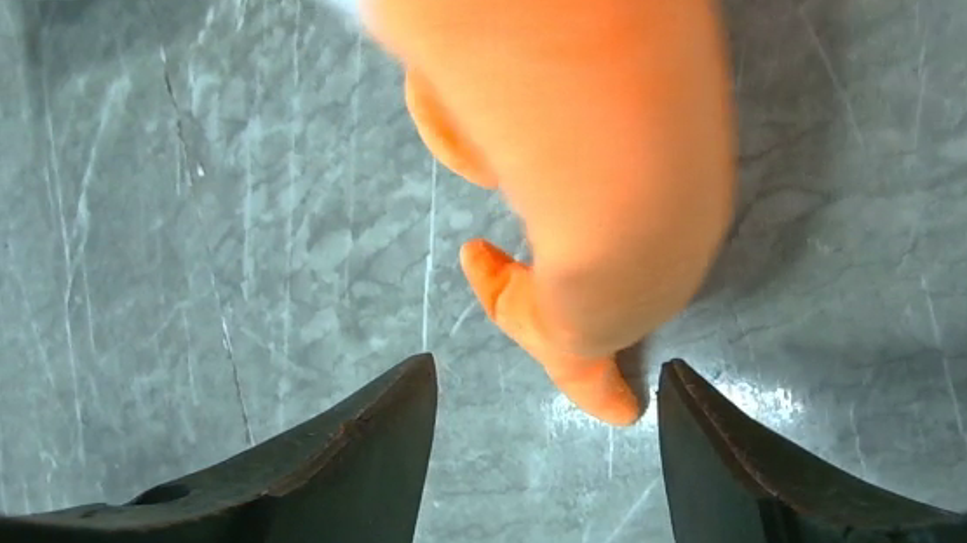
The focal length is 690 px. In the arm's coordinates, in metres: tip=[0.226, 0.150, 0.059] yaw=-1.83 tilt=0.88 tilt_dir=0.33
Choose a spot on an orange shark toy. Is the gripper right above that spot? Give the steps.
Orange shark toy: at (544, 6)
Spot straight below the gripper: (587, 357)
Error right in the picture ~ 0.014 m (as if seen from straight overhead; perspective puts the point's pixel left of the landing spot)
Error up in the picture ~ 0.072 m
Picture right, in the arm's axes = (cos(yaw), sin(yaw)) = (cos(-1.83), sin(-1.83)) = (-0.256, -0.967)
Picture up, in the arm's axes = (-sin(yaw), cos(yaw)) = (0.967, -0.256)
Move = error right * picture right + error up * picture up = 0.014 * (-0.256, -0.967) + 0.072 * (0.967, -0.256) = (0.066, -0.032) m
Goal = tip + move = (0.226, 0.150) + (0.066, -0.032) = (0.292, 0.118) m
Distance to move = sqrt(0.066**2 + (-0.032)**2) = 0.073 m
Lined up (within 0.02 m)? 0.073 >= 0.02, so no
